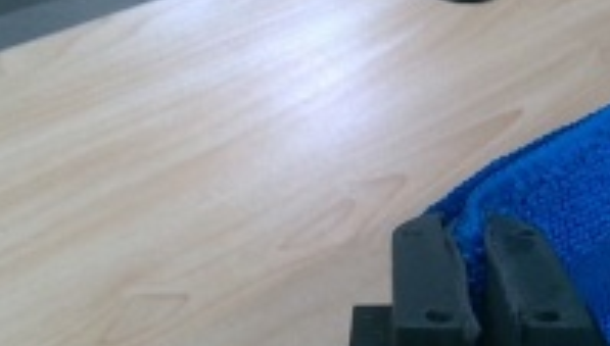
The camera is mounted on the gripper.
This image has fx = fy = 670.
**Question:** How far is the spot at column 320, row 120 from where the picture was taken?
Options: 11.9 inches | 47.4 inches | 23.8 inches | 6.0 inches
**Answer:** 11.9 inches

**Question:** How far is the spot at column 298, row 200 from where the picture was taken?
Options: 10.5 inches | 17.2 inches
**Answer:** 10.5 inches

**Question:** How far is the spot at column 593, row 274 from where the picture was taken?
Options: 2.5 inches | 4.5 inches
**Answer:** 4.5 inches

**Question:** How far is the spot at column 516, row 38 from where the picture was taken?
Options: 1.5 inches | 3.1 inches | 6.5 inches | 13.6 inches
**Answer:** 13.6 inches

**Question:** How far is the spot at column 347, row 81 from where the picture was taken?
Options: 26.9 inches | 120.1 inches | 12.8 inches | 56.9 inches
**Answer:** 12.8 inches

